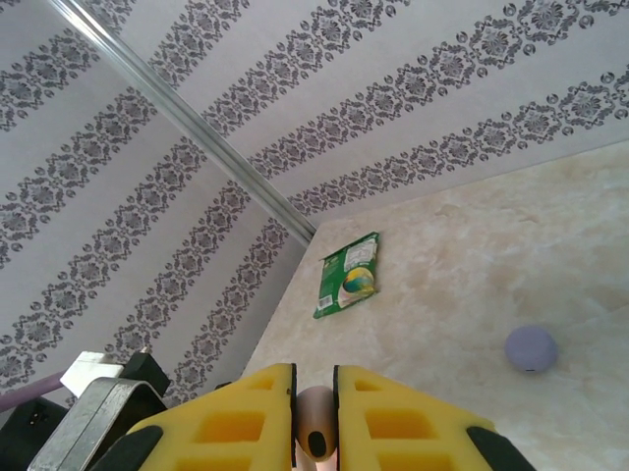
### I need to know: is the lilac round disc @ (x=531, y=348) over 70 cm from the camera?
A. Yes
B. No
B. No

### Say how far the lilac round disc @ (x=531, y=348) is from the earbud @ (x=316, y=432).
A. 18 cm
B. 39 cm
B. 39 cm

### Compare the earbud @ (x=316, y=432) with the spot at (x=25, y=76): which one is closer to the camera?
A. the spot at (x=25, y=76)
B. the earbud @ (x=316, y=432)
B. the earbud @ (x=316, y=432)

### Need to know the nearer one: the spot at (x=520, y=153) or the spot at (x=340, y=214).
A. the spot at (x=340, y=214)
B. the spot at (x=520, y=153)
B. the spot at (x=520, y=153)

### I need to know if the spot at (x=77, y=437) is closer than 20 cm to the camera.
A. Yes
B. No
A. Yes

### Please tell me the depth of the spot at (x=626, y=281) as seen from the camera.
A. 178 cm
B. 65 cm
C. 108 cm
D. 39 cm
D. 39 cm

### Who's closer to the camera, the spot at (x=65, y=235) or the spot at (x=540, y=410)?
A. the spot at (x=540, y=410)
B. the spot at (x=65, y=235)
A. the spot at (x=540, y=410)

